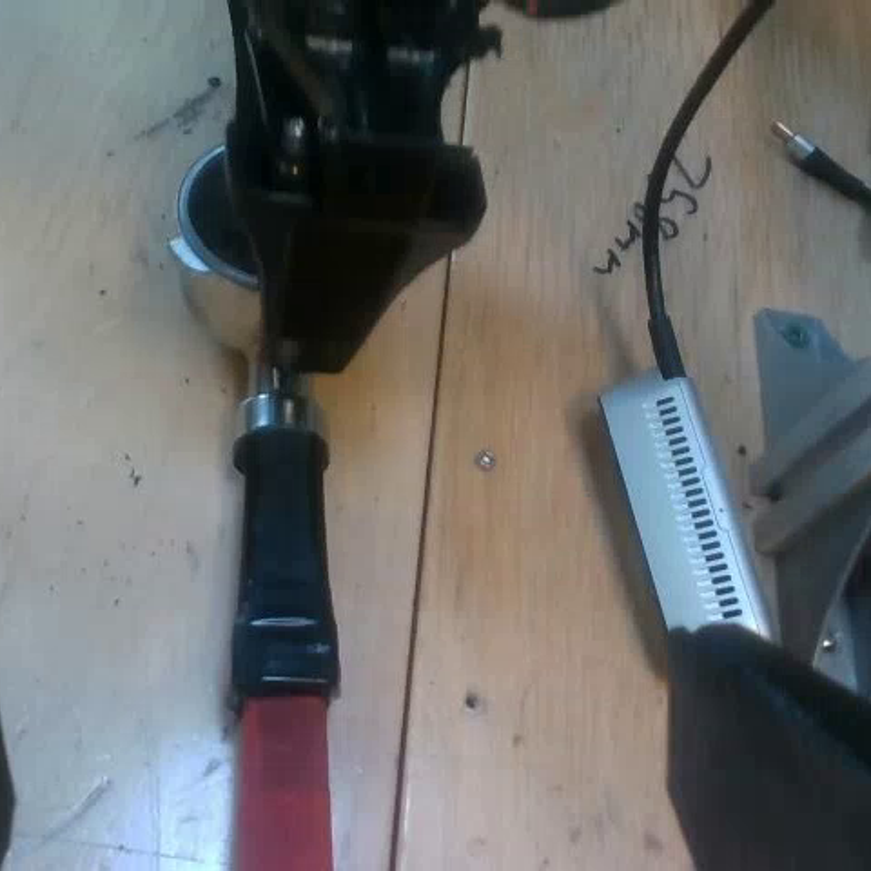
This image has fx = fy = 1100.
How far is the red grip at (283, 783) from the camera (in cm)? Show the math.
True size ≈ 2.2 cm
Edges: (238, 783), (327, 783)
Apparent size = 327 − 238 = 89 px
Distance from the camera = focal length × true size ÷ apparent size = 1100 × 2.2 ÷ 89 = 27.2 cm
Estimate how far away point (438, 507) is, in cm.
31.2
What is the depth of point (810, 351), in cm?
34.8
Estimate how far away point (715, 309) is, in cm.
35.7
